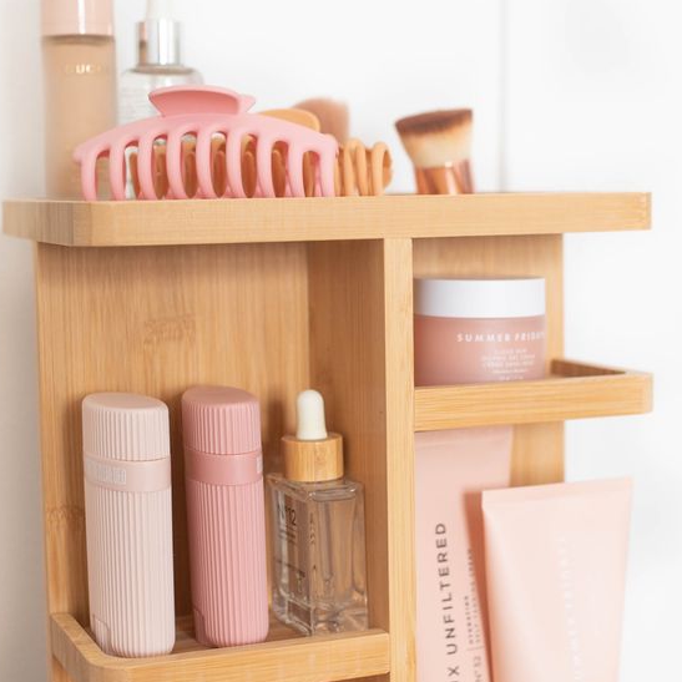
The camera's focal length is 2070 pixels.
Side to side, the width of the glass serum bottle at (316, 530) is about 1.5 in.
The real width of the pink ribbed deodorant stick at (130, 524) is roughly 1.3 in.
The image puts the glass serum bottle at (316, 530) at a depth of 33.5 in.
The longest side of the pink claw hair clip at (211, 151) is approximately 4.0 in.
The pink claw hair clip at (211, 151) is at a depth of 32.3 in.
